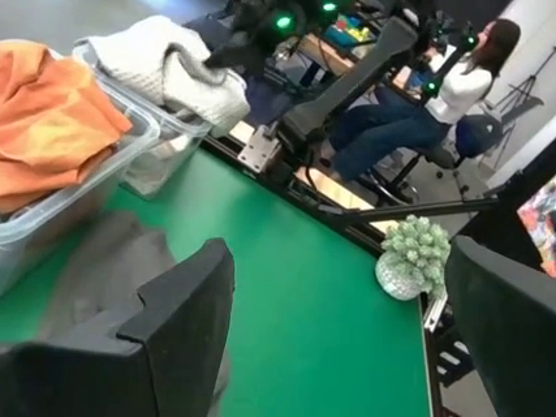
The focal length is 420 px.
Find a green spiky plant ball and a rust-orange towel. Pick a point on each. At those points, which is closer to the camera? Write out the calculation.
Green spiky plant ball: pixel (416, 245), depth ≈ 81.2 cm
Rust-orange towel: pixel (16, 125), depth ≈ 38.1 cm
Compare the depths: 38.1 < 81.2
Closer to the camera: rust-orange towel
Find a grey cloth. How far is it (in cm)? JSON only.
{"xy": [123, 254], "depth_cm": 51.2}
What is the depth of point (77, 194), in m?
0.377
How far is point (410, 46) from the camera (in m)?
0.703
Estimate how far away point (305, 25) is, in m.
0.528
